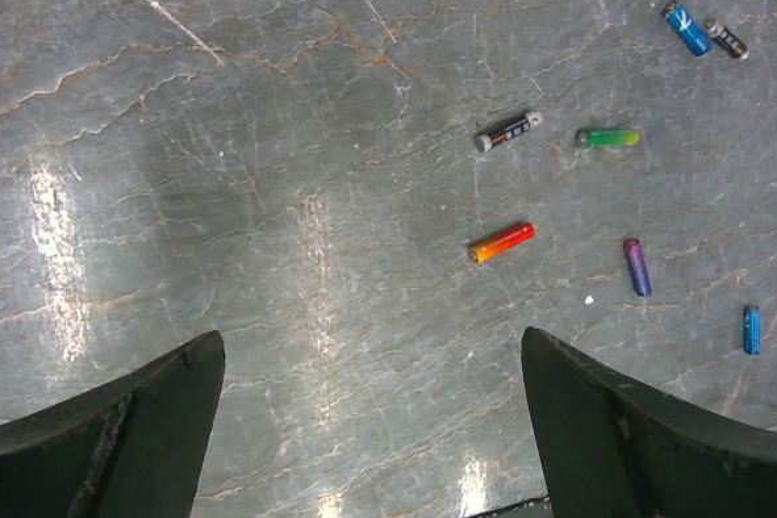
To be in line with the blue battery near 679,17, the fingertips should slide 19.4 cm right.
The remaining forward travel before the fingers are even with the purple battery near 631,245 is 16.3 cm.
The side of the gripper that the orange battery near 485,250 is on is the right.
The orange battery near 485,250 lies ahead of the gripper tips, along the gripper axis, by 12.7 cm.
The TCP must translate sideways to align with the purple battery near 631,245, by 17.7 cm right.
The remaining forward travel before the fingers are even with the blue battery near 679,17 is 25.2 cm.
